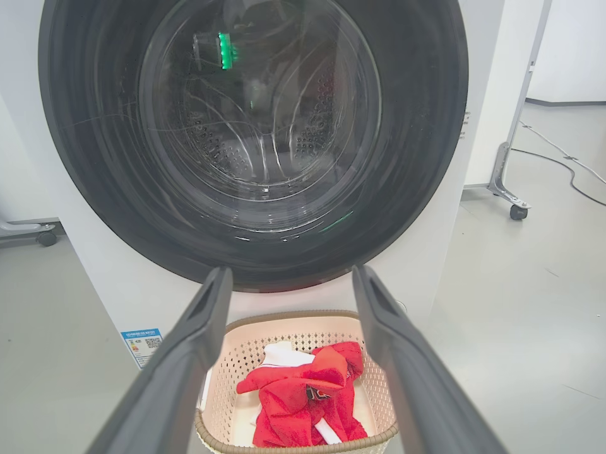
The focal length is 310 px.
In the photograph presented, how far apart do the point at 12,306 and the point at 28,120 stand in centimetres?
67.4

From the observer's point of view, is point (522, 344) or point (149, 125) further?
point (522, 344)

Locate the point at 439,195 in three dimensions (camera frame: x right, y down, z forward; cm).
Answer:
(19.9, -4.5, 46.6)

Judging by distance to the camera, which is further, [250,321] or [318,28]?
[250,321]

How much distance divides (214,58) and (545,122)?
9.012ft

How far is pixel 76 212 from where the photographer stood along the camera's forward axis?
0.389 metres

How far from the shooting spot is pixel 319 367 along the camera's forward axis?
0.421 meters

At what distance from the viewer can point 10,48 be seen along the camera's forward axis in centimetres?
30.5

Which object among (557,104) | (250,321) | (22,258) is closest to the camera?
(250,321)

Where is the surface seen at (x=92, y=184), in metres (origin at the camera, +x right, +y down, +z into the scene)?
(-0.245, -0.050, 0.347)

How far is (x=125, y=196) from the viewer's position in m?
0.370

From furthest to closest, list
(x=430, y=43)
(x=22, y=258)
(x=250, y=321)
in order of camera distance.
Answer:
(x=22, y=258)
(x=250, y=321)
(x=430, y=43)

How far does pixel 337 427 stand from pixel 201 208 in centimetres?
36.4

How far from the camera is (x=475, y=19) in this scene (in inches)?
14.21

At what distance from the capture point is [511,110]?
1.039 meters

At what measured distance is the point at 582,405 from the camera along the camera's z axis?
0.510 metres

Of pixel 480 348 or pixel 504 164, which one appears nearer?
pixel 480 348

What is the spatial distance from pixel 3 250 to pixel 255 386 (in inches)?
42.17

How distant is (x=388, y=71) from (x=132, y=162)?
1.044 feet

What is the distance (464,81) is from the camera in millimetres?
345

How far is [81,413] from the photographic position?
0.498 m

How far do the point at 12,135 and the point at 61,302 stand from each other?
52.1 centimetres

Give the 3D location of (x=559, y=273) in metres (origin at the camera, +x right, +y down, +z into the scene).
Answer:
(0.679, 0.125, 0.828)
